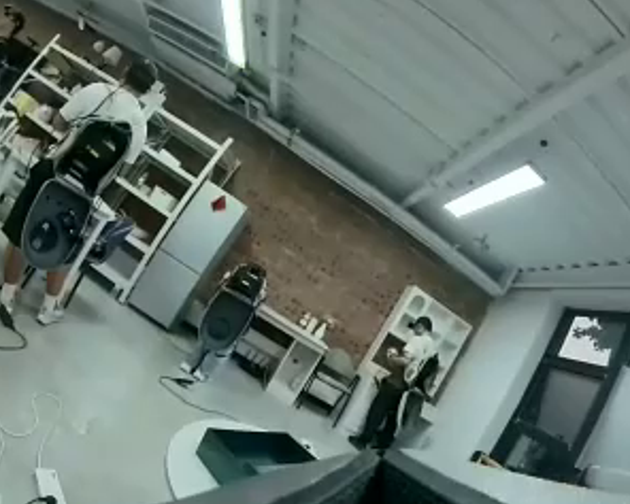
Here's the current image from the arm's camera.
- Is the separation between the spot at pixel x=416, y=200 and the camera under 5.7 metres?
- Yes
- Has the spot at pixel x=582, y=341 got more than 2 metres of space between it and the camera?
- Yes
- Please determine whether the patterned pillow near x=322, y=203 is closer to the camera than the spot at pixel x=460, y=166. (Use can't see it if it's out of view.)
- can't see it
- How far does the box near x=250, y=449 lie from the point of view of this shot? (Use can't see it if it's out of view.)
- Roughly 0.63 metres
